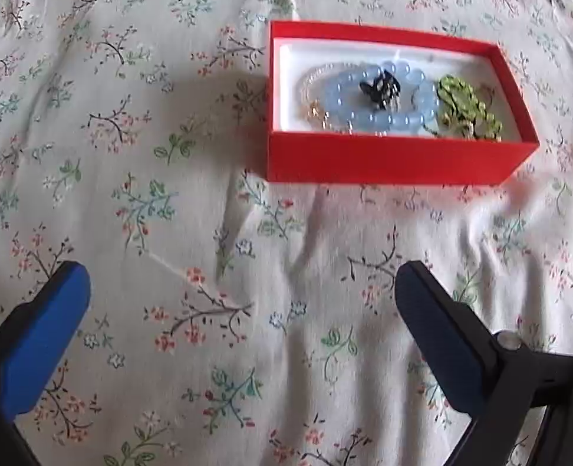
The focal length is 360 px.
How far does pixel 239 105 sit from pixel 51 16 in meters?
0.289

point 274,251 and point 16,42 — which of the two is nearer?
point 274,251

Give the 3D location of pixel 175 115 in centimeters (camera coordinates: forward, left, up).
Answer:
(24.1, 7.9, 8.3)

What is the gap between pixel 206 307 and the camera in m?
0.199

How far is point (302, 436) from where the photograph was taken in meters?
0.179

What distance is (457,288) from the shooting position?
212 mm

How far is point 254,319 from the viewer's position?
200mm

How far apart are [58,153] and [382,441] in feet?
0.961

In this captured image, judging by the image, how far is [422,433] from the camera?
18.0 centimetres

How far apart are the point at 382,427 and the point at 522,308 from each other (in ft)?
0.391

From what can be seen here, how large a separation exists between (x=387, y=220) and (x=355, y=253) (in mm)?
30

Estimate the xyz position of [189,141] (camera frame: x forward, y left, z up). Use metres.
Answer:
(0.231, 0.065, 0.061)

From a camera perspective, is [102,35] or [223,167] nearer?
[223,167]

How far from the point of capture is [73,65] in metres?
0.258

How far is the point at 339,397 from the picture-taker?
0.189 meters

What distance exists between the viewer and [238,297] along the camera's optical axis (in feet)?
0.664

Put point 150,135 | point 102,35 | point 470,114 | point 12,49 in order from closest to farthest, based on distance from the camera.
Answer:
point 470,114 → point 150,135 → point 102,35 → point 12,49
